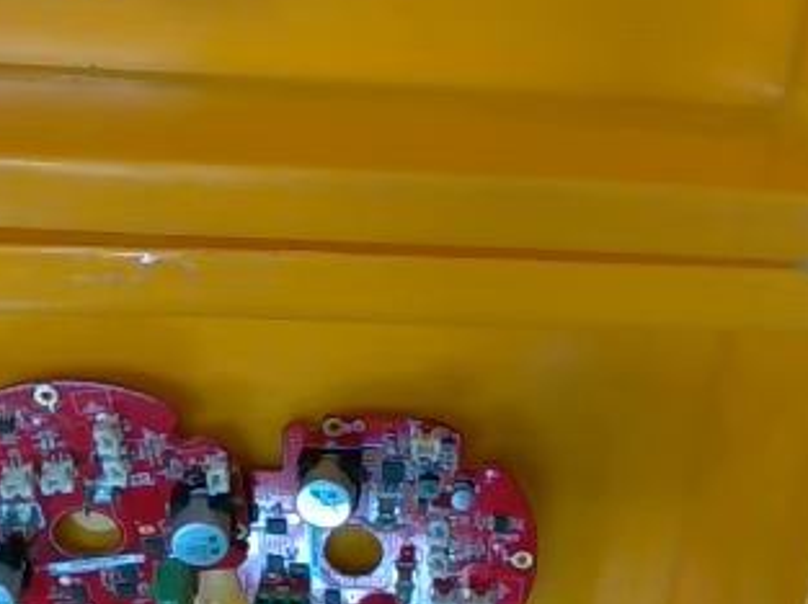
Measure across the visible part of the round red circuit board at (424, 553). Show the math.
Real size ≈ 8.3 cm
Edge pixels: (254, 526), (532, 570)
Apparent size = √((532 - 254)² + (570 - 526)²) = 281 px
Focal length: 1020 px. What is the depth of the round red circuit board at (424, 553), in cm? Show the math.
Depth = focal length × real size / apparent size = 1020 × 8.3 / 281 = 30.1 cm
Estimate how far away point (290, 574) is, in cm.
30.6
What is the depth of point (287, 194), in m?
0.20
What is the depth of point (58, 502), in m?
0.28
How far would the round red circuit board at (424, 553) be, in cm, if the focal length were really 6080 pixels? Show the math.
Depth = focal length × real size / apparent size = 6080 × 8.3 / 281 = 179.6 cm
